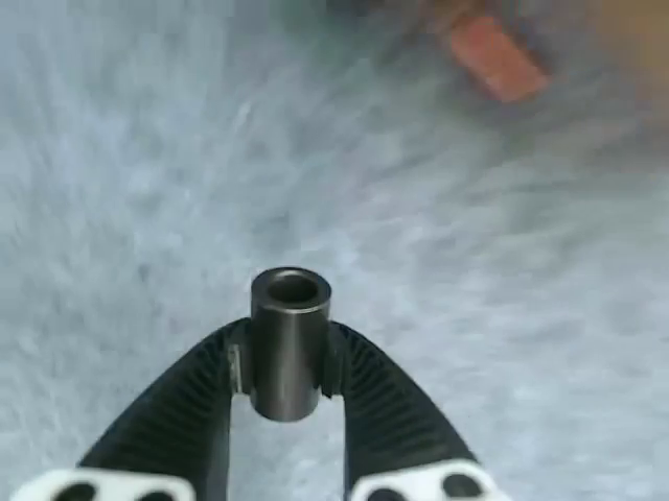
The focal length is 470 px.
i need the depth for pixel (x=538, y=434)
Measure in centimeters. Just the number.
17.7
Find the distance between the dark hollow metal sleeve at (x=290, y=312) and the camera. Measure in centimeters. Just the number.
10.6
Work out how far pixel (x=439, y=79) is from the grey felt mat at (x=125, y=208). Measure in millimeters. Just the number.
102
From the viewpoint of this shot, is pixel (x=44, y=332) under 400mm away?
Yes
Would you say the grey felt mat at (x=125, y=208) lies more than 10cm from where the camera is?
Yes
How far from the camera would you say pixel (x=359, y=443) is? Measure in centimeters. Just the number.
8.7
